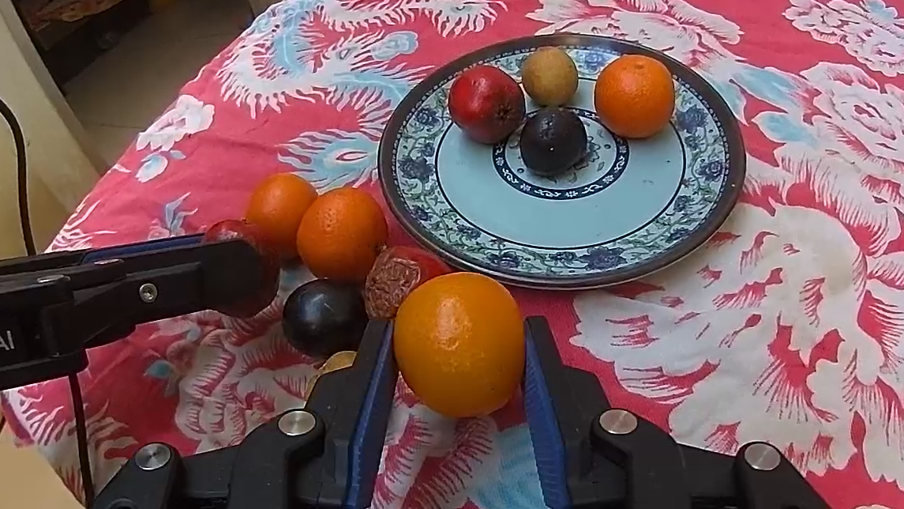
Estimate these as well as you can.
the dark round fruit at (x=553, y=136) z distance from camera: 18 cm
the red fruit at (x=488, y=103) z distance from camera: 19 cm
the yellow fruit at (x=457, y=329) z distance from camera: 11 cm
